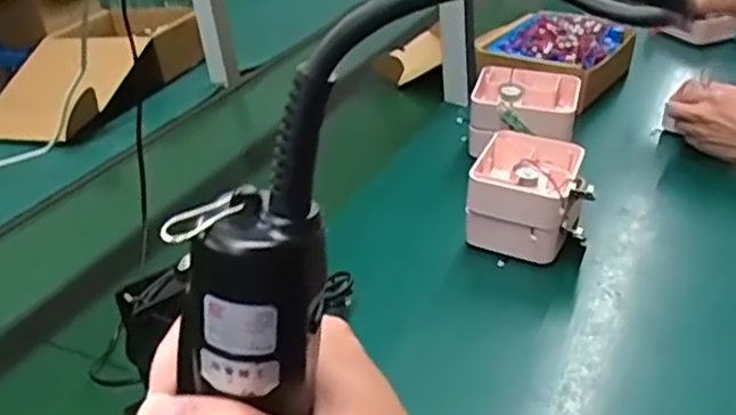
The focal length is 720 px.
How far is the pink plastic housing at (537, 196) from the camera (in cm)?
76.3
